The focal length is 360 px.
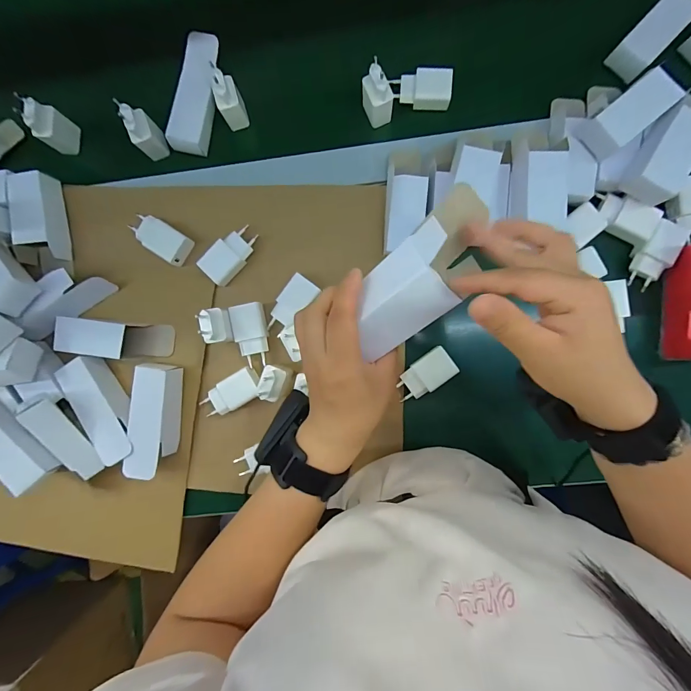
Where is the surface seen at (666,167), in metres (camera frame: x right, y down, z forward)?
(0.334, -0.185, 0.375)

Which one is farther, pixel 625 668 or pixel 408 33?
pixel 408 33

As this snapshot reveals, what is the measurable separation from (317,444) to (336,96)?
782 millimetres

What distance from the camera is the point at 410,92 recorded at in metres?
0.449

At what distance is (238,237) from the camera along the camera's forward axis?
44.7 centimetres

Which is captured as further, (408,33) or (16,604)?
(16,604)

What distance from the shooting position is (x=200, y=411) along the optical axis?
46.3 cm

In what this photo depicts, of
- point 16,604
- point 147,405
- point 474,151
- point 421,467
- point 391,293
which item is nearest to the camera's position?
point 391,293

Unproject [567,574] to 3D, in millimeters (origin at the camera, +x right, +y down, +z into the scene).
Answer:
(105, 108, 170)

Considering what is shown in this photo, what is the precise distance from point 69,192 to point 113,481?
379 millimetres

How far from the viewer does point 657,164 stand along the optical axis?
377 mm

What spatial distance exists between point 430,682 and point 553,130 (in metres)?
0.542

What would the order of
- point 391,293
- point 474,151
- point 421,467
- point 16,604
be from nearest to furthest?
point 391,293 → point 421,467 → point 474,151 → point 16,604

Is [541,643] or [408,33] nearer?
[541,643]

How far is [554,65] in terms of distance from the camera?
72.3 cm

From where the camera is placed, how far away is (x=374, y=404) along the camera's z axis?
26.3 centimetres

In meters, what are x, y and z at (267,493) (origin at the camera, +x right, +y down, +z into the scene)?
(-0.064, 0.123, 0.299)

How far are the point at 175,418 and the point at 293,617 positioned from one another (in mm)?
339

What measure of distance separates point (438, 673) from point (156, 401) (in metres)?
0.392

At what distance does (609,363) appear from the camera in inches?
7.78

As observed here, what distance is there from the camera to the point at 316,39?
0.700 meters

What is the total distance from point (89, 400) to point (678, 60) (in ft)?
2.766

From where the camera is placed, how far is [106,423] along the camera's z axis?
17.09 inches
